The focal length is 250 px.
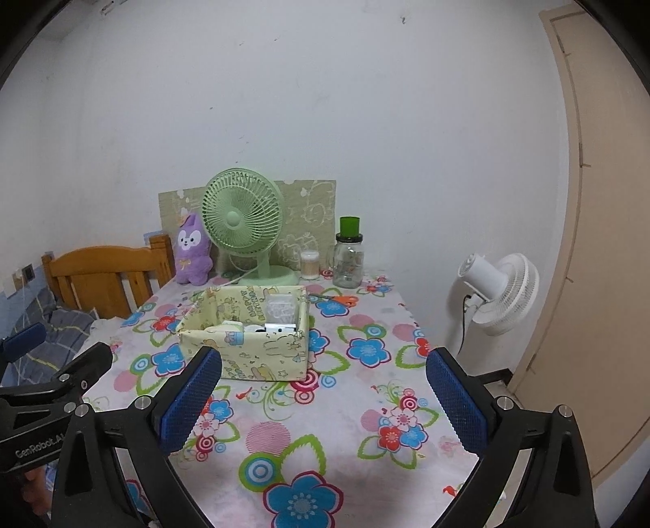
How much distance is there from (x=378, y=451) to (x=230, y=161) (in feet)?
2.565

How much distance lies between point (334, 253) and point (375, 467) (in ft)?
1.733

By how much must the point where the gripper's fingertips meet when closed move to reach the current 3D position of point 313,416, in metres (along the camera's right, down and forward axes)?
(-0.015, 0.153, 0.177)

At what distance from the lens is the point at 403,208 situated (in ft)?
2.426

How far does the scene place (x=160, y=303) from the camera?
58.4 cm

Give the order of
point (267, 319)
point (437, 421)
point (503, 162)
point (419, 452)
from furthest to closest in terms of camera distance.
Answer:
point (503, 162) → point (267, 319) → point (437, 421) → point (419, 452)

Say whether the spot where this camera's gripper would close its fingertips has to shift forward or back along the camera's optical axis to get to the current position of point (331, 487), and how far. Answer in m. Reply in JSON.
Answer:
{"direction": "forward", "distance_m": 0.077}

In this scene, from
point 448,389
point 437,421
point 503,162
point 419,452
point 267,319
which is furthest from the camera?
point 503,162

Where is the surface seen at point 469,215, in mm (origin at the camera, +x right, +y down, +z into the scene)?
(512, -221, 750)

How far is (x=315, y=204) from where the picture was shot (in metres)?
0.729

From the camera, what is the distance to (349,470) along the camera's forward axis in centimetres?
22.8

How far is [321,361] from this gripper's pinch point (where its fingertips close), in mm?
303

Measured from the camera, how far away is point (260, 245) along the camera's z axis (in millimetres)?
568

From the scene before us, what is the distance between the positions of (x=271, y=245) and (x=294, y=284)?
151 mm

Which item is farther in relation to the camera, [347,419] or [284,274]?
[284,274]

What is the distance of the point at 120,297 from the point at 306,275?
0.799 meters

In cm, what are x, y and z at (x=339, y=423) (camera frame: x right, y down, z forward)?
(2.1, 19.4, 29.6)

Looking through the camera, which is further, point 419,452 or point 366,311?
point 366,311

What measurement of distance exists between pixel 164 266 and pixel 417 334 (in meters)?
0.794

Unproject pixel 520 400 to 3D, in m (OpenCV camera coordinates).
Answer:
(1.100, 0.678, 0.944)

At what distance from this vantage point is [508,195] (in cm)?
71.9

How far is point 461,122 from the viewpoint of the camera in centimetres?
62.0

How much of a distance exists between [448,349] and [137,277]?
1.311 m

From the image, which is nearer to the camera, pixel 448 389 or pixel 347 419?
pixel 448 389

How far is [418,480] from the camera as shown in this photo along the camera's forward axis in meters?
0.205

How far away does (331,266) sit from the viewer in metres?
0.803

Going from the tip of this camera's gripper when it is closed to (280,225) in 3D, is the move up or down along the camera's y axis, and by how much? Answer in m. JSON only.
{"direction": "up", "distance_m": 0.156}
